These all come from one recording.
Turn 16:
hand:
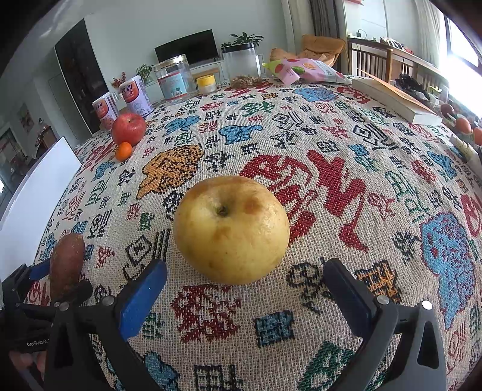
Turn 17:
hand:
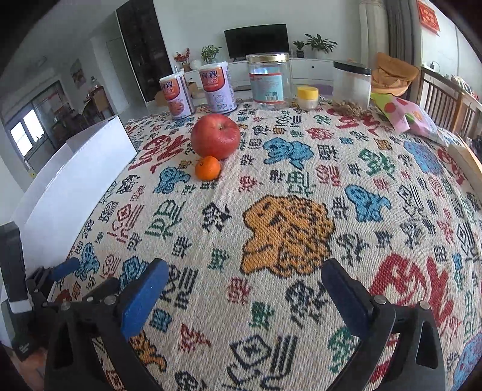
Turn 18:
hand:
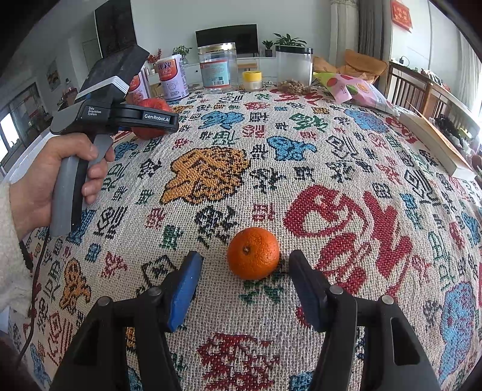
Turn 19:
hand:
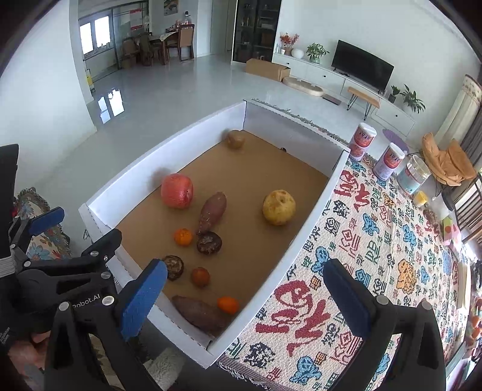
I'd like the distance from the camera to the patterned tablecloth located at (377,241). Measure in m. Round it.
0.36 m
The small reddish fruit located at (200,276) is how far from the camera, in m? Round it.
0.27 m
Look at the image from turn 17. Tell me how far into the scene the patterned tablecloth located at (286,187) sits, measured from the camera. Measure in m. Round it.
0.21 m
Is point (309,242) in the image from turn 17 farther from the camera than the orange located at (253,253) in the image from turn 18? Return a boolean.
true
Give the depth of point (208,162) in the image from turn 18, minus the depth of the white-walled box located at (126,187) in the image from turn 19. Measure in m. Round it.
-0.10 m
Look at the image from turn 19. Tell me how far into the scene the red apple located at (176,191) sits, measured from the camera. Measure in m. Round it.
0.32 m
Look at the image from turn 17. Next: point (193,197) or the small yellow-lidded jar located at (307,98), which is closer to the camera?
point (193,197)
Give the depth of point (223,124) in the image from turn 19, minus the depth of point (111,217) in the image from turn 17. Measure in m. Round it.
0.21 m
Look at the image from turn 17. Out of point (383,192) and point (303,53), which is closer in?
point (383,192)
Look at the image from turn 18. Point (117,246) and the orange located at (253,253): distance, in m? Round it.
0.13 m
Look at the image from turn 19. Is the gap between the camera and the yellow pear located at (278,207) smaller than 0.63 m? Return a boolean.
true
